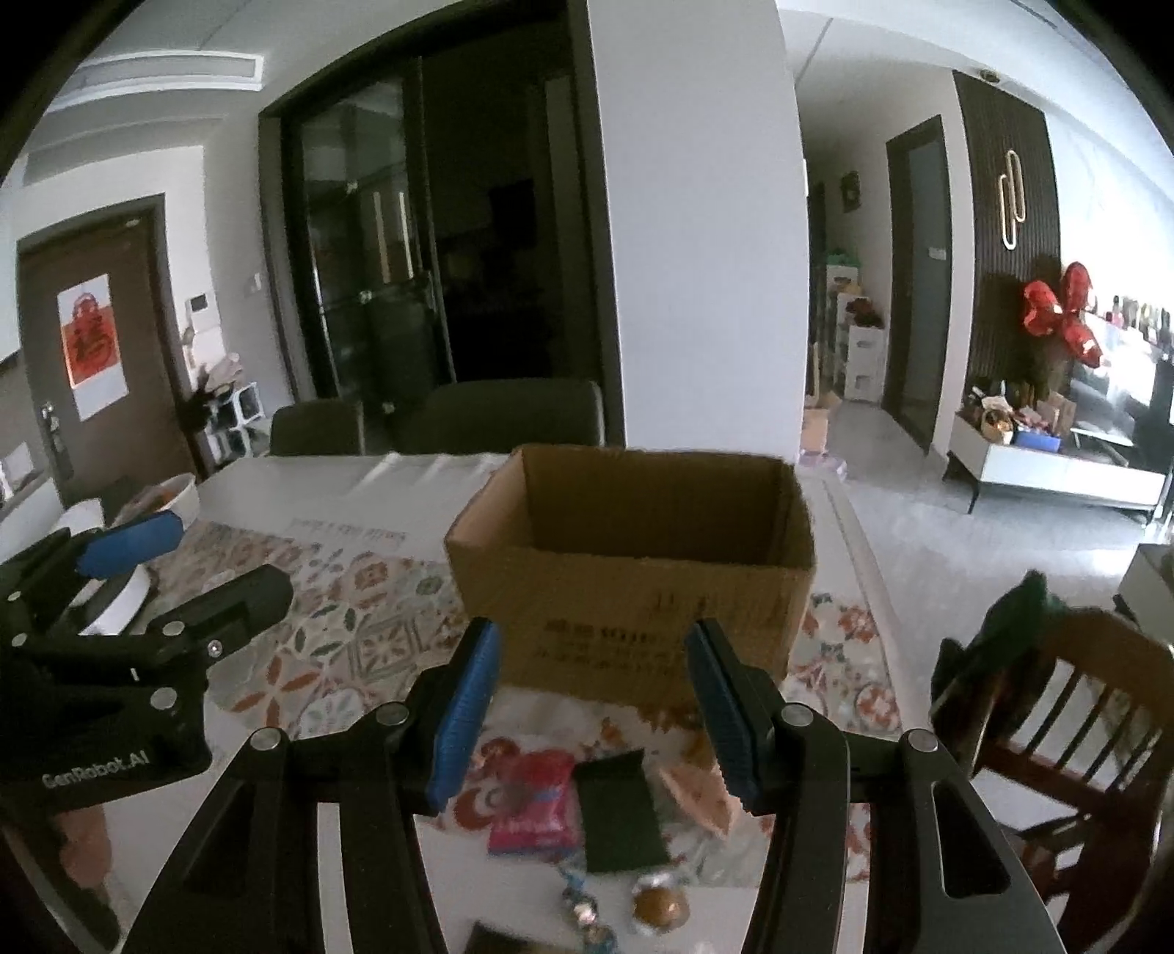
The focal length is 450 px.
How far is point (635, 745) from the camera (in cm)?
29.6
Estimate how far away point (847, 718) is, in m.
0.285
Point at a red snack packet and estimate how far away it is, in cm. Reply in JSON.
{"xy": [536, 820], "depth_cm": 23.2}
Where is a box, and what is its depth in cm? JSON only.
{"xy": [580, 525], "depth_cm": 41.7}
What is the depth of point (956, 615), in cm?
118.1
